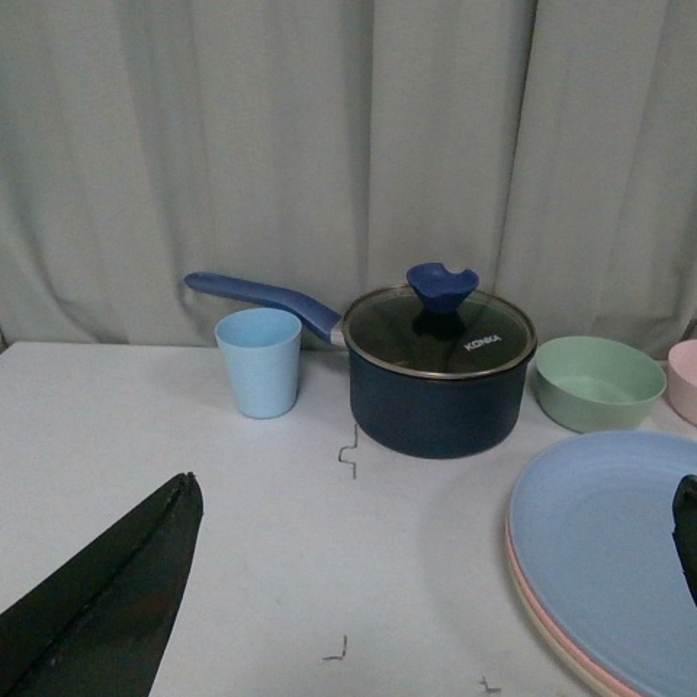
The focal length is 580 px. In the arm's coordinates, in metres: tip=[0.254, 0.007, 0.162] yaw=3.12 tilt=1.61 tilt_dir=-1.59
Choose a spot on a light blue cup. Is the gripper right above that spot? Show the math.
Light blue cup: at (265, 362)
Spot straight below the gripper: below the picture
Offset right in the picture ≈ -0.097 m
Offset up in the picture ≈ 0.363 m
Picture right, in the arm's axes = (cos(yaw), sin(yaw)) = (cos(3.12), sin(3.12)) = (-1.000, 0.022)
Picture up, in the arm's axes = (-sin(yaw), cos(yaw)) = (-0.022, -1.000)
Move = offset right · picture right + offset up · picture up = -0.097 · (-1.000, 0.022) + 0.363 · (-0.022, -1.000) = (0.089, -0.365) m
Target = tip + move = (0.254, 0.007) + (0.089, -0.365) = (0.343, -0.358) m
Distance to move = √(0.089² + (-0.365)²) = 0.376 m
Lined up (within 0.02 m)? 0.376 ≥ 0.02, so no
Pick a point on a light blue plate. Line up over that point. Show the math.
Light blue plate: at (591, 511)
Spot straight below the gripper: below the picture
Offset right in the picture ≈ 0.164 m
Offset up in the picture ≈ 0.252 m
Picture right, in the arm's axes = (cos(yaw), sin(yaw)) = (cos(3.12), sin(3.12)) = (-1.000, 0.022)
Picture up, in the arm's axes = (-sin(yaw), cos(yaw)) = (-0.022, -1.000)
Move = offset right · picture right + offset up · picture up = 0.164 · (-1.000, 0.022) + 0.252 · (-0.022, -1.000) = (-0.170, -0.248) m
Target = tip + move = (0.254, 0.007) + (-0.170, -0.248) = (0.084, -0.241) m
Distance to move = √((-0.170)² + (-0.248)²) = 0.301 m
Lined up already (within 0.02 m)? 0.301 ≥ 0.02, so no
